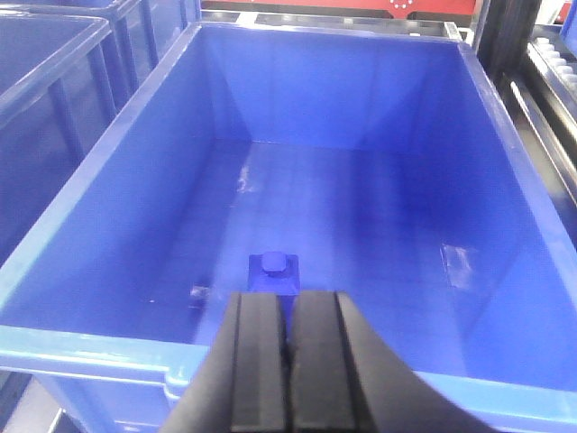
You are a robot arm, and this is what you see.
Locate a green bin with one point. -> green bin not visible
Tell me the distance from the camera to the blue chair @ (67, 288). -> no blue chair visible
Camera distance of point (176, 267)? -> approximately 479 mm
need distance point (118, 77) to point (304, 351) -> approximately 648 mm
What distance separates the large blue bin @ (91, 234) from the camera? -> approximately 334 mm
